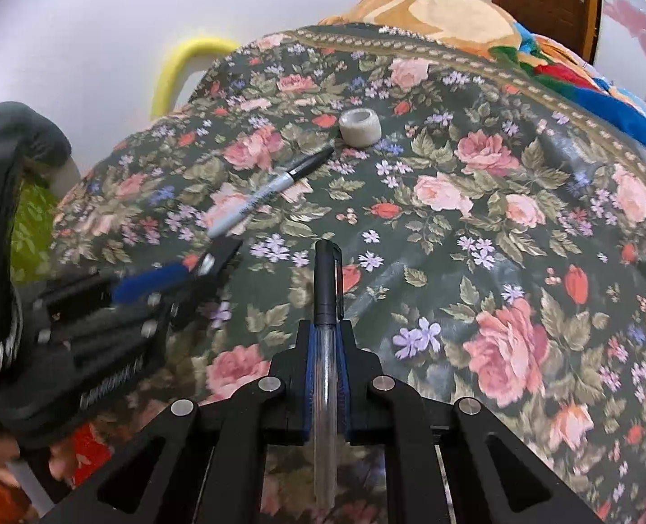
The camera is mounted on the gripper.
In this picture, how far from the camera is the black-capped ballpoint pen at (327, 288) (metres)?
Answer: Approximately 0.131 m.
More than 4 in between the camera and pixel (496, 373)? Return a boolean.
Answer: True
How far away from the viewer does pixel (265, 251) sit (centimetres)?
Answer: Roughly 19.9 cm from the viewpoint.
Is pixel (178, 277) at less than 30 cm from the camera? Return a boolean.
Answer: True
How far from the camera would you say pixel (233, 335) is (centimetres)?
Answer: About 16.9 cm.
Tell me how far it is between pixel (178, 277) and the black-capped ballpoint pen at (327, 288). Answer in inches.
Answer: I get 4.0 in.
